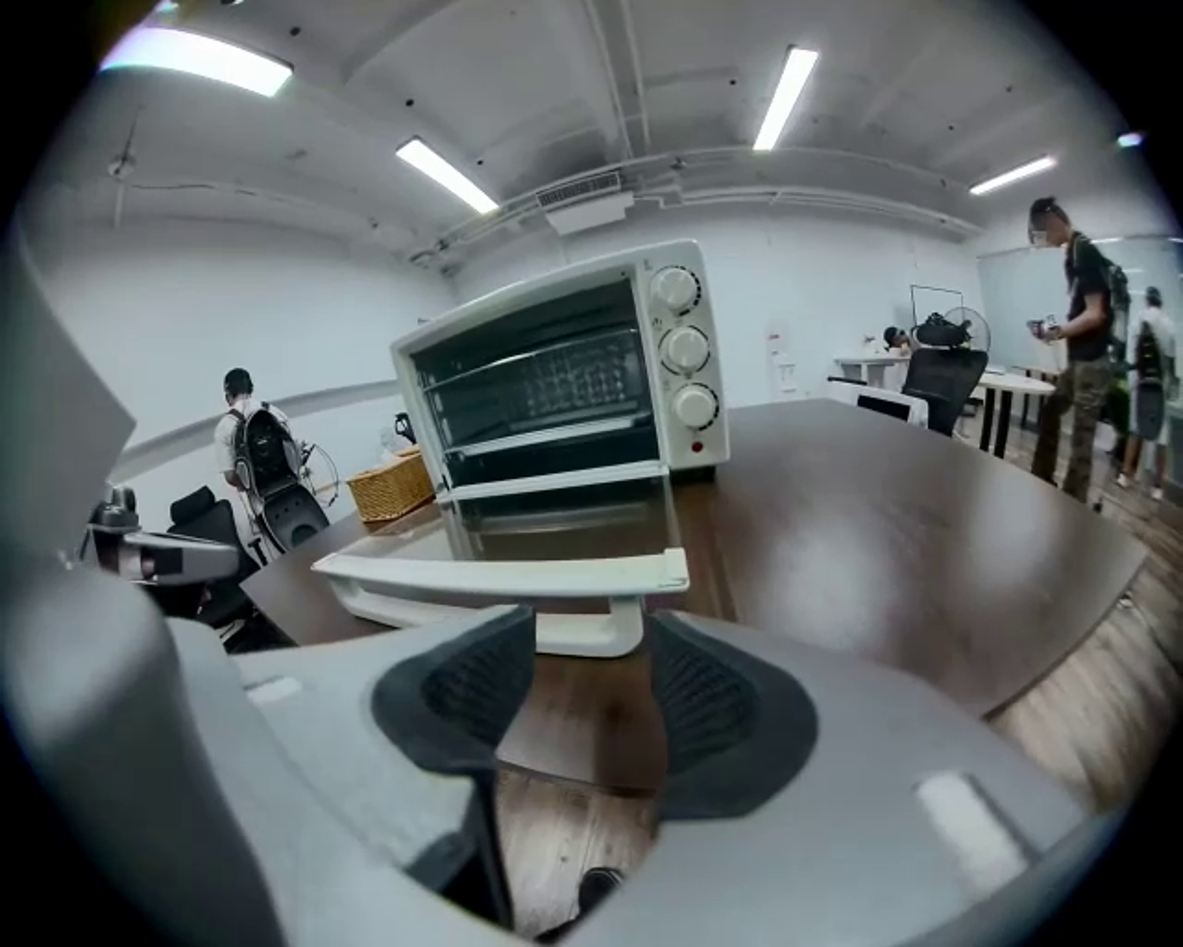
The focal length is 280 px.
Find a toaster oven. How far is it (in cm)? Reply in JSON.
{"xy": [577, 376], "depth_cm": 52.8}
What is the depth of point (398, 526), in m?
0.395
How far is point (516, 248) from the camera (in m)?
3.180
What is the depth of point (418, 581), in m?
0.135
